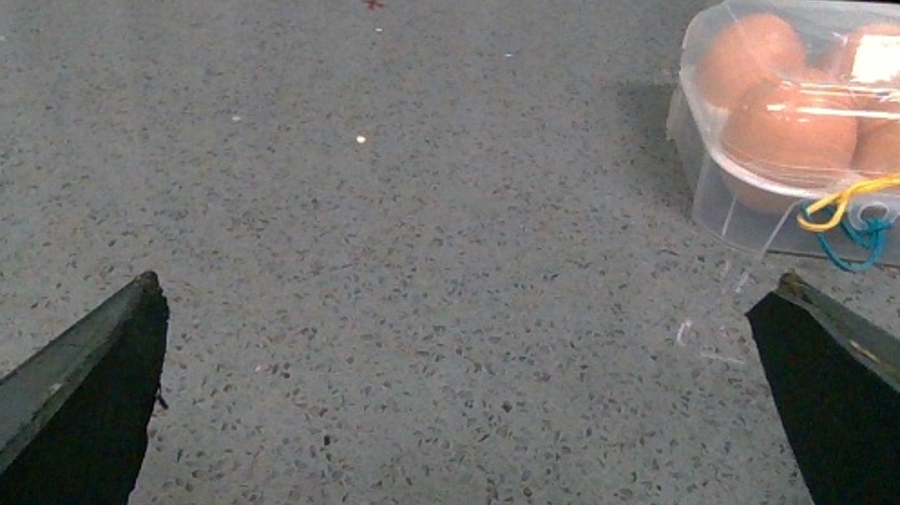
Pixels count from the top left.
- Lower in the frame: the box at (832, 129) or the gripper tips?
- The gripper tips.
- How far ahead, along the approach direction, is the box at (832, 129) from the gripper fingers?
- Approx. 0.14 m.
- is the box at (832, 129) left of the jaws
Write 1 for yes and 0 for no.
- 0
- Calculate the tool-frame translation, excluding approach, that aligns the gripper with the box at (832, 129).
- 0.14 m right / 0.05 m down.
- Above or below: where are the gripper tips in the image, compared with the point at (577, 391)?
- Above.
